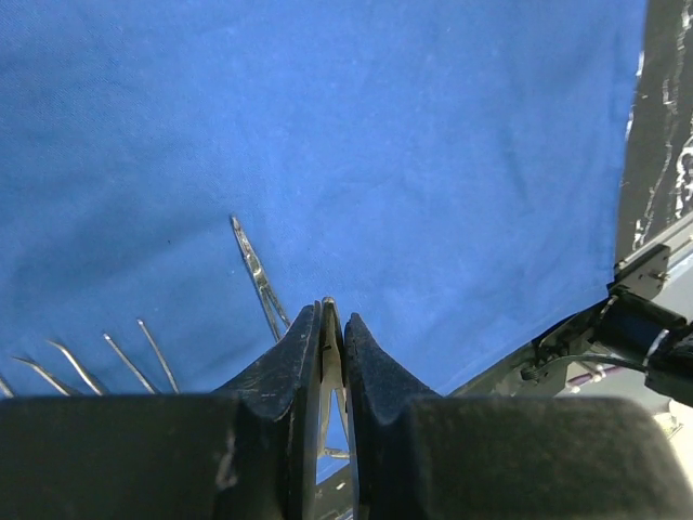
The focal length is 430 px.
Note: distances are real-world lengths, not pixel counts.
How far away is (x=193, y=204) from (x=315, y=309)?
8.7 cm

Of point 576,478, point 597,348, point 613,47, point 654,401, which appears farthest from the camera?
point 654,401

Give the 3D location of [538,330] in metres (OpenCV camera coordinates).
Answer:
(0.182, 0.062, 0.383)

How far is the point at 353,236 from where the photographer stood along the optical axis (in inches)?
9.41

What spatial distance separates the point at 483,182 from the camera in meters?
0.270

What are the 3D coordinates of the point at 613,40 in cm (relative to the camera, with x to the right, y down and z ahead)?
(17.8, -14.4, 27.2)

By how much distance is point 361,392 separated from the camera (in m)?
0.077

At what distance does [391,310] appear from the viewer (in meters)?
0.278

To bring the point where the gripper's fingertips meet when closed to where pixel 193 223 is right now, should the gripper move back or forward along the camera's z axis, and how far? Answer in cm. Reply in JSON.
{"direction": "forward", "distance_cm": 4.3}

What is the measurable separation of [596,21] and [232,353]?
0.295 meters

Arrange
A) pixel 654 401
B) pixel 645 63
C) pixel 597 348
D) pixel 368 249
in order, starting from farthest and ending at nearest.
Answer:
pixel 654 401 → pixel 597 348 → pixel 645 63 → pixel 368 249

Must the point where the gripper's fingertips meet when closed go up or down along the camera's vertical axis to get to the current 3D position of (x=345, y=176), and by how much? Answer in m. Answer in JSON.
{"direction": "up", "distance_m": 0.064}

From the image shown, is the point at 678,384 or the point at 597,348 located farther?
the point at 597,348

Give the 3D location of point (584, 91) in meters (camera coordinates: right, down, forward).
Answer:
(0.163, -0.114, 0.279)

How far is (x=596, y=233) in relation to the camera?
357mm

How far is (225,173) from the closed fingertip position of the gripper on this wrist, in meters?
0.087

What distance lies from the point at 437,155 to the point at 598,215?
0.190 meters

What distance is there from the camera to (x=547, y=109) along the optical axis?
0.270 meters

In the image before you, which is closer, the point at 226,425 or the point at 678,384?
the point at 226,425

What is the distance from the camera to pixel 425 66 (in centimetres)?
21.6

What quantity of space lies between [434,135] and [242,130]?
110mm

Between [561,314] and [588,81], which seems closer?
[588,81]

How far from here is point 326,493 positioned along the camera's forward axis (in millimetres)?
337

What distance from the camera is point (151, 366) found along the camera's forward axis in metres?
0.211

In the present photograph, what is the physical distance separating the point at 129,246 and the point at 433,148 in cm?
16.6

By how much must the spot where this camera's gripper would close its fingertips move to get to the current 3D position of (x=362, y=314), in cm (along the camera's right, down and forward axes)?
(1.7, 1.4, 11.8)

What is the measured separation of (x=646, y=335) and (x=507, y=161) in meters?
0.247
